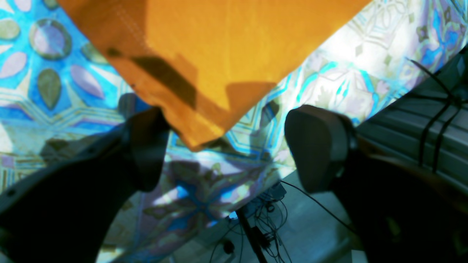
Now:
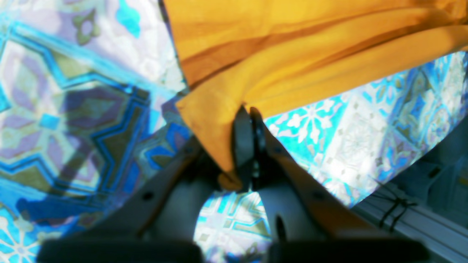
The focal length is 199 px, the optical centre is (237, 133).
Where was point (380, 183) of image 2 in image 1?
[425, 70]
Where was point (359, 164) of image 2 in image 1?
[390, 36]
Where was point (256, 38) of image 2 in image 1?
out of view
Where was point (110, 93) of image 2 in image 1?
out of view
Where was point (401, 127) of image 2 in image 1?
out of view
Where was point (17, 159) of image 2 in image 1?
out of view
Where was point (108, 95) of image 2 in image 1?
out of view
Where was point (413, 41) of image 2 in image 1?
out of view
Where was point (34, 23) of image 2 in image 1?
out of view
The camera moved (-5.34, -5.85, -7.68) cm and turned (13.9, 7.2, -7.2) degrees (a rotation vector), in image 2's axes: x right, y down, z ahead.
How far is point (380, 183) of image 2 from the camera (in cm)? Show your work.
Same point in image 1: (425, 70)
Lens distortion: small
Without the rotation = (425, 70) rotated by (-13.9, -7.2, 7.2) degrees = (381, 143)
Disparity in y = 143 - 183 = -40 px
Pixels from centre = 143 - 133 = 10 px
Depth = (focal length × move down - pixels from centre × move ahead) / disparity = (199 × (-5.85) - 10 × (-7.68)) / (-40) = (-1164.15 - (-76.8)) / (-40) = -1087.35 / (-40) = 27.2 cm
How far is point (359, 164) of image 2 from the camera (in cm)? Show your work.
Same point in image 1: (390, 36)
Lens distortion: small
Without the rotation = (390, 36) rotated by (-13.9, -7.2, 7.2) degrees = (351, 111)
Disparity in y = 111 - 164 = -53 px
Pixels from centre = 111 - 133 = -22 px
Depth = (focal length × move down - pixels from centre × move ahead) / disparity = (199 × (-5.85) - (-22) × (-7.68)) / (-53) = (-1164.15 - 168.96) / (-53) = -1333.11 / (-53) = 25.2 cm
